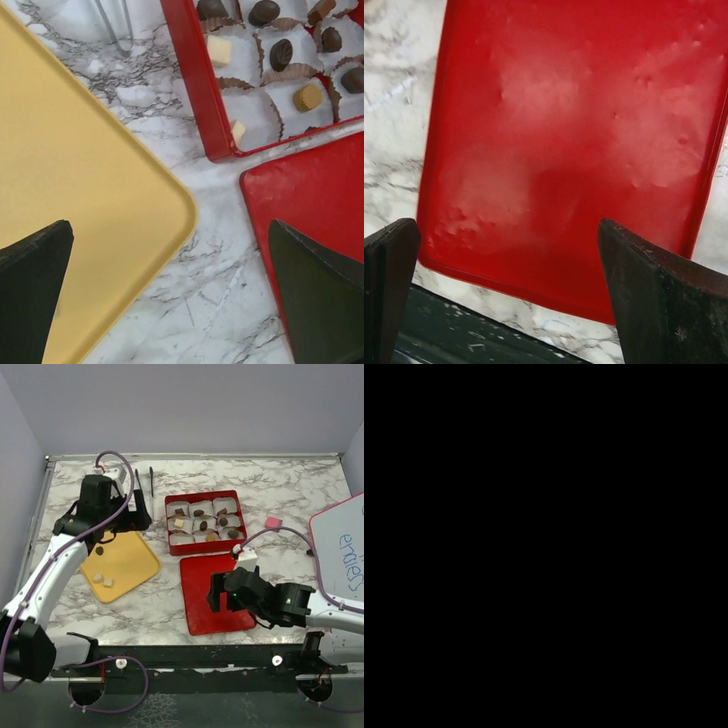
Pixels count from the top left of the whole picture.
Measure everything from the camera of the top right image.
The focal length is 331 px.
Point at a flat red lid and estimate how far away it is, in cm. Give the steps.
Pixel: (575, 114)
Edges: (430, 119), (715, 168)
Span in the image = √((715 − 430)² + (168 − 119)²) = 289 px
Actual span ≈ 20.4 cm
Distance from the camera = focal length × actual span / span in the image = 331 × 20.4 / 289 = 23.4 cm
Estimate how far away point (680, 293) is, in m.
0.072
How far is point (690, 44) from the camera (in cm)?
21.0
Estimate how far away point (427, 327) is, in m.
0.283
